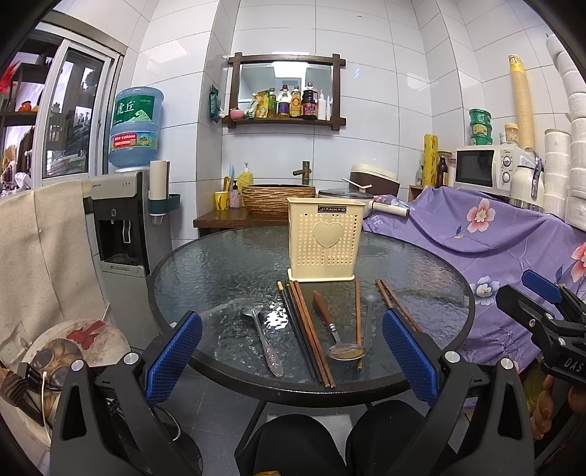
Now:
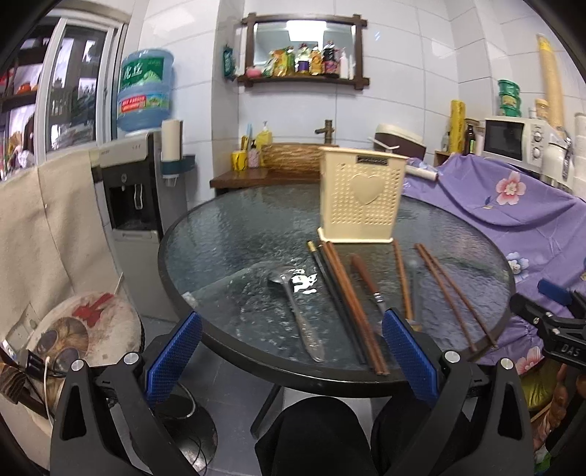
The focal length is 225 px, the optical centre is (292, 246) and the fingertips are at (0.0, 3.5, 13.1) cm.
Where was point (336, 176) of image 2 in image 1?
[300, 225]
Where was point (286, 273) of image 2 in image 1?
[256, 308]
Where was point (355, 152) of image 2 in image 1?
[316, 203]
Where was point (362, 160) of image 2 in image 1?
[323, 209]
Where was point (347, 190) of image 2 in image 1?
[310, 236]
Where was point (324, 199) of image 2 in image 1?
[291, 244]
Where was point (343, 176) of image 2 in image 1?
[306, 224]
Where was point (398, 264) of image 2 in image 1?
[356, 299]
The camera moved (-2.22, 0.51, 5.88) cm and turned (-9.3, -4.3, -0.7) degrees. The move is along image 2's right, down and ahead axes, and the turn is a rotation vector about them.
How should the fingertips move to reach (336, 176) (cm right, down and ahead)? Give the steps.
In image 1: (300, 225)
Lens distortion: too large to triangulate
Estimated depth ≈ 32.6 cm
Right of the camera ≈ 6.6 cm
Down from the camera ≈ -10.6 cm
From the fingertips = (right, down, depth) - fingertips = (6.6, -10.6, 32.6) - (0.0, 3.5, 13.1) = (6.6, -14.1, 19.5) cm
Is that point where the fingertips would close? no
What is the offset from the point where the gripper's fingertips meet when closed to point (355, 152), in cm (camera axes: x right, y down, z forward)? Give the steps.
In image 1: (316, 203)
Lens distortion: too large to triangulate
Estimated depth ≈ 30.5 cm
Right of the camera ≈ 9.3 cm
Down from the camera ≈ -13.9 cm
From the fingertips = (right, down, depth) - fingertips = (9.3, -13.9, 30.5) - (0.0, 3.5, 13.1) = (9.3, -17.4, 17.4) cm
Is that point where the fingertips would close? no
